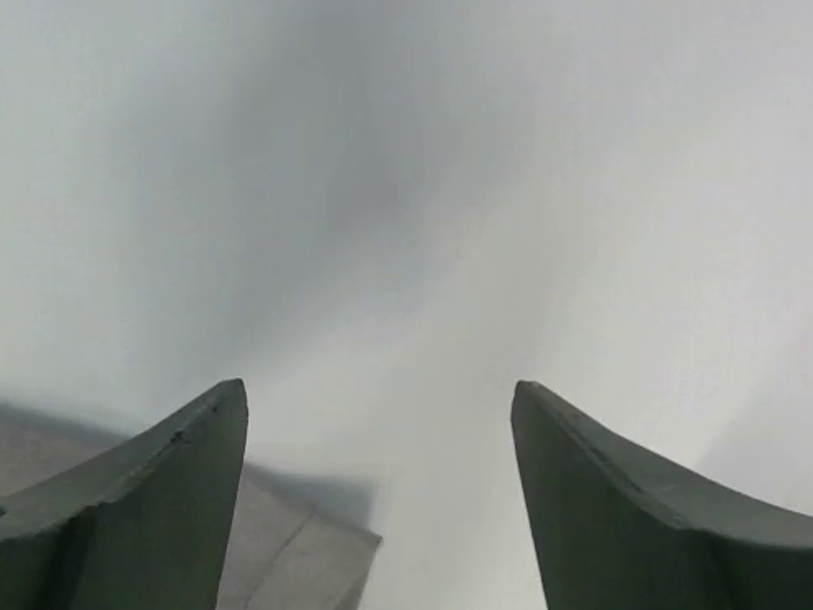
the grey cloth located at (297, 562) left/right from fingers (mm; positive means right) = -25
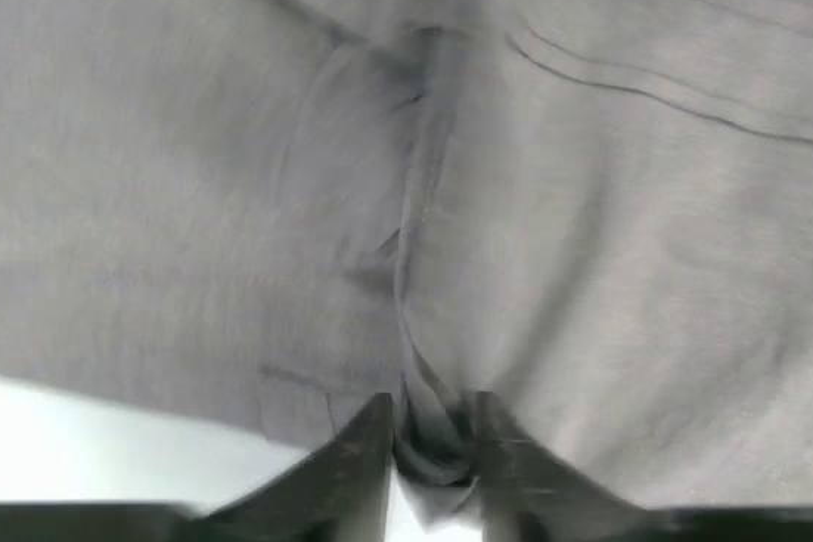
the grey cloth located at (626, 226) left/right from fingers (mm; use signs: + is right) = 56
